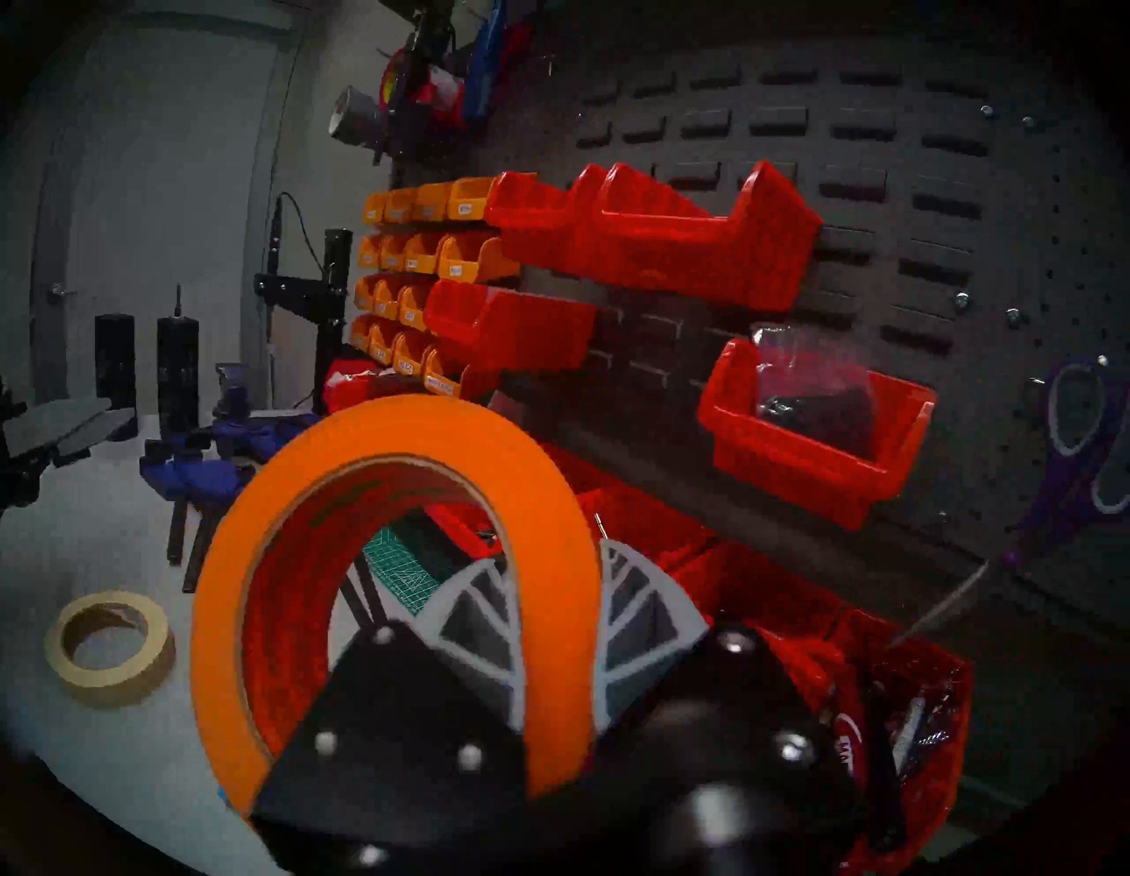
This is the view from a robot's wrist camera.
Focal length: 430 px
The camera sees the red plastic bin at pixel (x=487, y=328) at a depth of fifteen inches.
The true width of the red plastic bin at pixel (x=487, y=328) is three inches.
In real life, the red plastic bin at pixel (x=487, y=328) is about seven inches long.
